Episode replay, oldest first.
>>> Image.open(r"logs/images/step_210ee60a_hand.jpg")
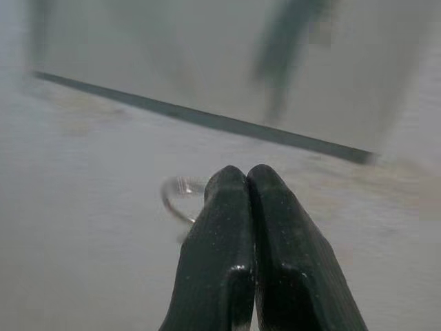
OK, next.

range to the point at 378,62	18.0 centimetres
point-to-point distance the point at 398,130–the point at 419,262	11.4 centimetres
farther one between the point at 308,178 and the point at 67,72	The point at 67,72
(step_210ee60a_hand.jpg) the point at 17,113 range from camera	29.6 centimetres
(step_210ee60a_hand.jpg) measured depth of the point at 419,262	22.4 centimetres
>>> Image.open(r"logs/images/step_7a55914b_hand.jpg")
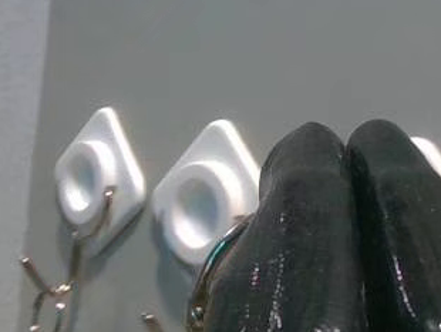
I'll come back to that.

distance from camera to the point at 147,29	20.7 centimetres
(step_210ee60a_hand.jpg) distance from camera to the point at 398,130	19.2 centimetres
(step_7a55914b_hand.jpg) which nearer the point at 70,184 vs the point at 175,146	The point at 175,146
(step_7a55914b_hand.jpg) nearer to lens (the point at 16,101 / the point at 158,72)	The point at 158,72
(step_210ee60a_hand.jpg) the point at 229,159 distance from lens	23.9 centimetres
